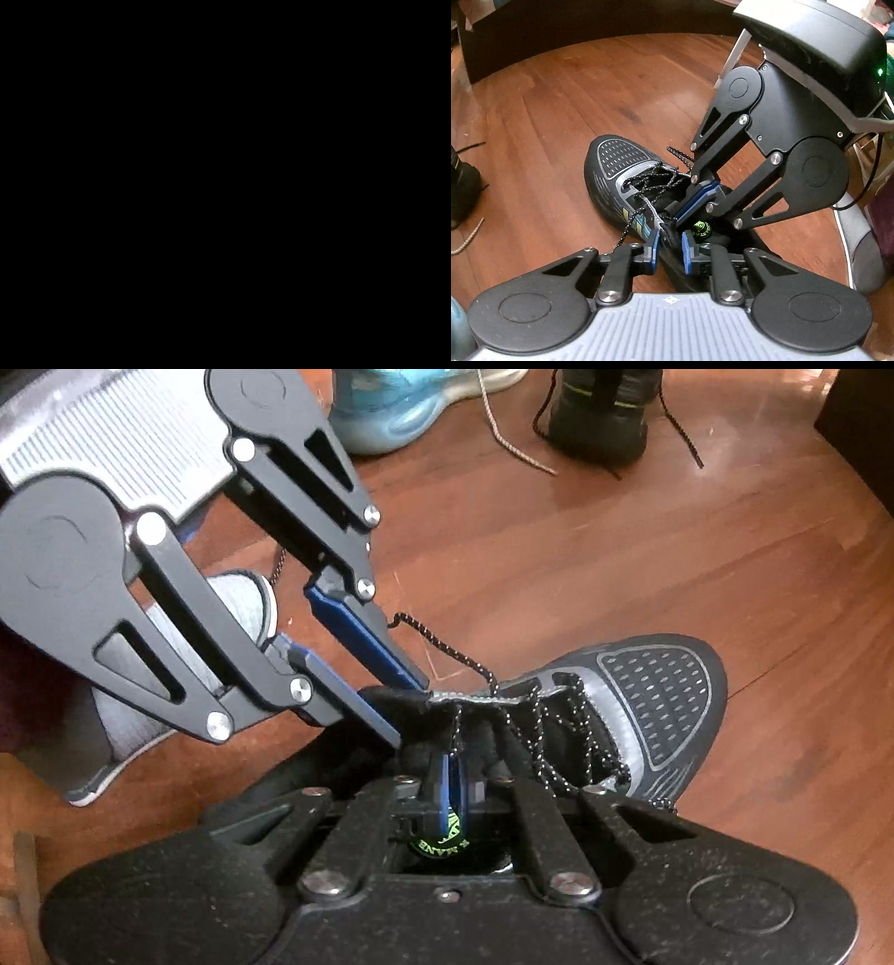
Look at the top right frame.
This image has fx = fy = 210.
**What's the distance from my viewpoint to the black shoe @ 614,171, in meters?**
0.219 m

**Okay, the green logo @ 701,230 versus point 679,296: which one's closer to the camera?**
point 679,296

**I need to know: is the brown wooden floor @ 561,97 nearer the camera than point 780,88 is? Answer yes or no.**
no

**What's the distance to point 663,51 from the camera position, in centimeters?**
57.5 cm

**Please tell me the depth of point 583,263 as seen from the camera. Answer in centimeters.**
8.0 cm

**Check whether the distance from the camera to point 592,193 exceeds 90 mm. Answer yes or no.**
yes

